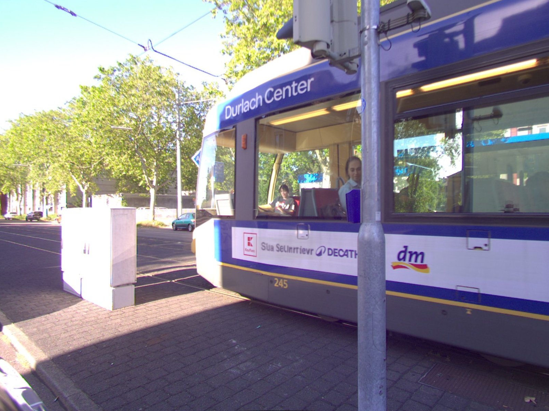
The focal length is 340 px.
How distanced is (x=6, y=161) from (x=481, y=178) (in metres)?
67.8

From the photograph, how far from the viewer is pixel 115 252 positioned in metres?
4.70

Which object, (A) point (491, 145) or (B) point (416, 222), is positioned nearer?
(A) point (491, 145)

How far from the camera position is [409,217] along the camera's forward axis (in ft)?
17.5

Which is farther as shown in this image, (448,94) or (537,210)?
(448,94)

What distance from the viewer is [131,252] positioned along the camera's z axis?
16.1 ft

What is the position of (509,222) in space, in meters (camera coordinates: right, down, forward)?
(1.70, 0.12, 2.45)

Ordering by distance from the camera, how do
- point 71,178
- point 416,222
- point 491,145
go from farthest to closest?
point 71,178
point 416,222
point 491,145

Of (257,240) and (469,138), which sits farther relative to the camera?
(257,240)

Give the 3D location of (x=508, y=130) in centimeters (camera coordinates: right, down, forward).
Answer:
(169, -53, 245)

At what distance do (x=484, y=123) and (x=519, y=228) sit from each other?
0.79 m

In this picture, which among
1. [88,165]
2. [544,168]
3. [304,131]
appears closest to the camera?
[544,168]

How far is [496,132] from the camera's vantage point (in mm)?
2509

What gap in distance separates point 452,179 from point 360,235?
94 cm

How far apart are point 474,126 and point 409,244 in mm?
1045

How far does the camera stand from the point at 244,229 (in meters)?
4.33

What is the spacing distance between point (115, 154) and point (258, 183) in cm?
3251

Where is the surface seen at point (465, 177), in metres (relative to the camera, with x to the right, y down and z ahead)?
(1.52, -0.22, 2.68)

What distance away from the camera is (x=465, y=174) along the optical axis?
2.68 meters

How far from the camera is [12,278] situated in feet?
23.9

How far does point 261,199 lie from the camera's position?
695cm

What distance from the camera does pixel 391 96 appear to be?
191 centimetres

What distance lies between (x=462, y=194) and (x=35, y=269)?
30.5 feet
